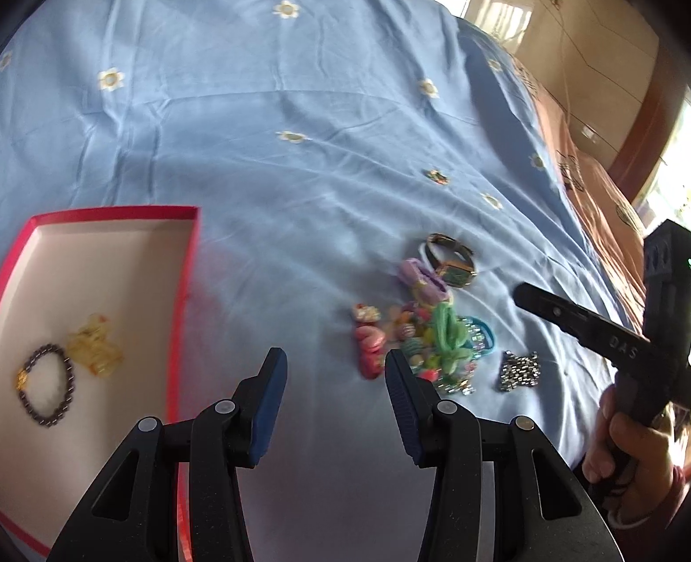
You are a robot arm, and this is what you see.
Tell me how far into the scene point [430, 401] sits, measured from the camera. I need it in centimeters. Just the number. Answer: 8.0
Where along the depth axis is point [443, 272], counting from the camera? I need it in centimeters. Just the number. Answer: 24.9
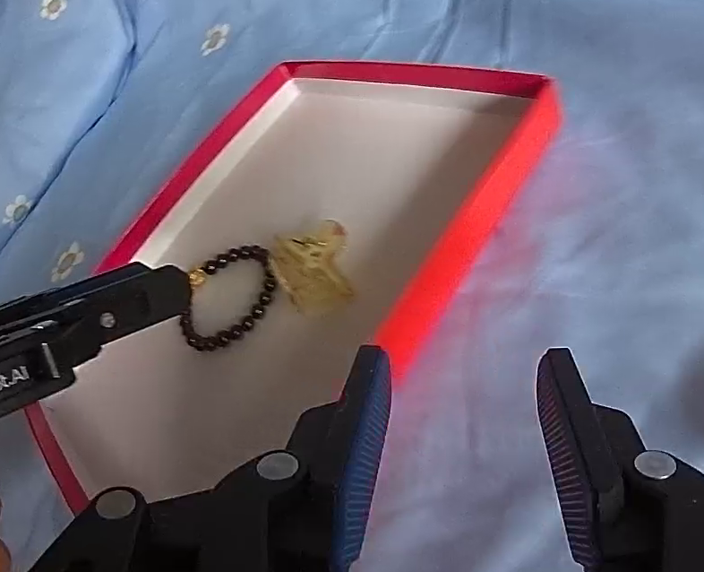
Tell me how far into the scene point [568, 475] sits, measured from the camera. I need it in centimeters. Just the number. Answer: 8.3
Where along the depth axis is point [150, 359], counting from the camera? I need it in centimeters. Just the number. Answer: 29.2
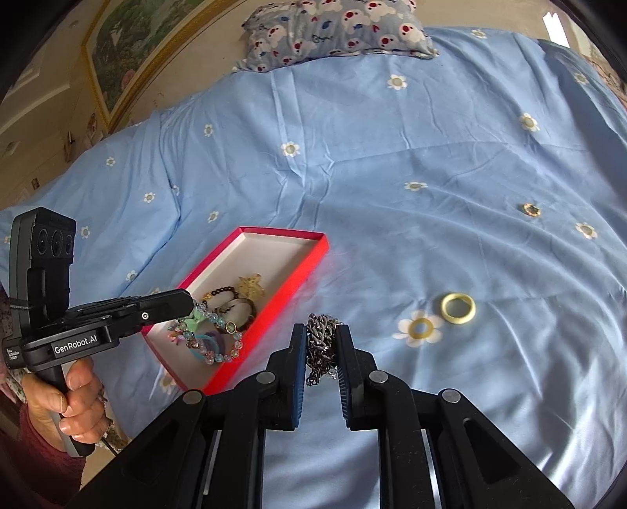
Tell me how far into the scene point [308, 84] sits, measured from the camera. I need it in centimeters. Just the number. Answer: 50.1
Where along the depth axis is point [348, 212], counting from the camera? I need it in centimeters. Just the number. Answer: 41.9
